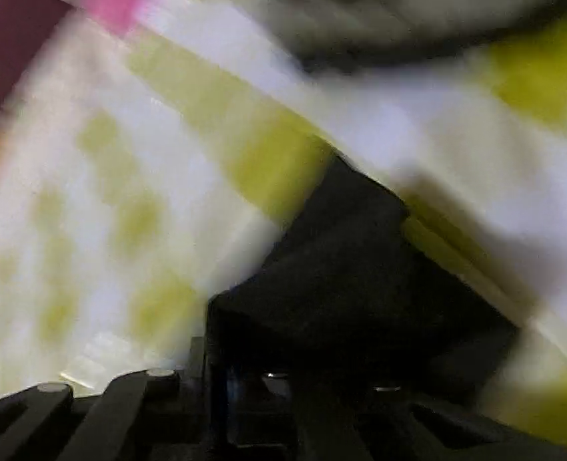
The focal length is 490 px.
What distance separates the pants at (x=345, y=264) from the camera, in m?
In this image, the depth of the pants at (x=345, y=264) is roughly 0.133 m.
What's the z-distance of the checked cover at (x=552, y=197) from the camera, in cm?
The range from the camera to the checked cover at (x=552, y=197) is 14.8 cm.
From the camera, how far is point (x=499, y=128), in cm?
Along the camera's viewing axis, point (x=499, y=128) is 17.4 cm out.
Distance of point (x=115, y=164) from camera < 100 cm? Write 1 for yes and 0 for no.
1
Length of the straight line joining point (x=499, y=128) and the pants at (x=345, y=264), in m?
In the real scene, point (x=499, y=128) and the pants at (x=345, y=264) are separated by 0.092 m, point to point.
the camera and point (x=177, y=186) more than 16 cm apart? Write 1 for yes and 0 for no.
1
